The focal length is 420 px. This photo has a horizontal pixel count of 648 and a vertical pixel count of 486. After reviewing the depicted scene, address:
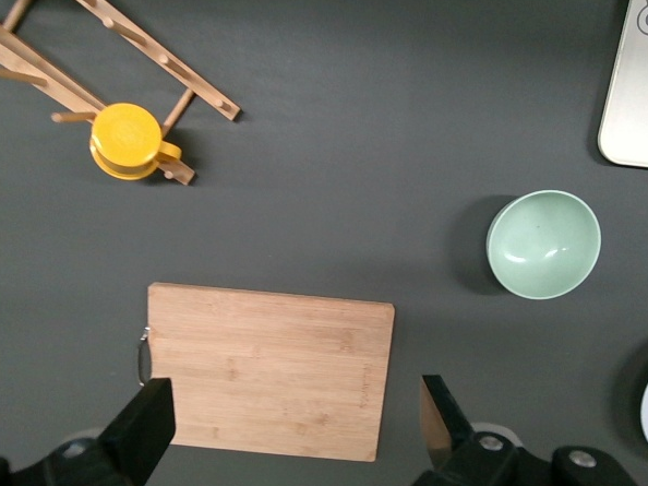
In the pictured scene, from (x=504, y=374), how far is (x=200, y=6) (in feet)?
2.045

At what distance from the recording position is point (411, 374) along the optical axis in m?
0.590

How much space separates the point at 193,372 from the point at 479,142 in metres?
0.488

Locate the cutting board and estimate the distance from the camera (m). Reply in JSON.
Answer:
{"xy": [267, 370], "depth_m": 0.580}

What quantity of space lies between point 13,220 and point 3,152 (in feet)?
0.288

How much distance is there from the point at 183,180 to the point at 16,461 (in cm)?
50.0

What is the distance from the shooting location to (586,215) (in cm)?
49.9

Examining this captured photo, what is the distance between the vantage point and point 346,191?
546mm

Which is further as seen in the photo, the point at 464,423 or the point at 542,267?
the point at 542,267

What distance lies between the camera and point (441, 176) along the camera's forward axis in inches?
21.26

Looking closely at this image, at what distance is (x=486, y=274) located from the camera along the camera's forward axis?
0.563 m

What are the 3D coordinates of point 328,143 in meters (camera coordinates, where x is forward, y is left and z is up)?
(0.535, -0.006, 0.125)

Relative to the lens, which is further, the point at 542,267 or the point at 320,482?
the point at 320,482

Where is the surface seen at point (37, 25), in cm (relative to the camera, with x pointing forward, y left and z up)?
(51.3, 34.9, 26.5)

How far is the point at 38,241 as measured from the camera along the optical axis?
0.563 meters

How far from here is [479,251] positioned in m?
0.557

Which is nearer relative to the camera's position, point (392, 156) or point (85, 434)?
point (392, 156)

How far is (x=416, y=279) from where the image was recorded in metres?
0.565
